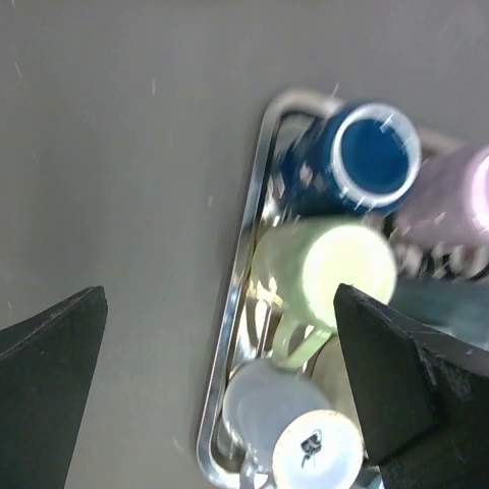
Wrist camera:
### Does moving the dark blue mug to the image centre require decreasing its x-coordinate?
Yes.

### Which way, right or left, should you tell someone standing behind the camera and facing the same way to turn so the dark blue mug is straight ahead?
Right.

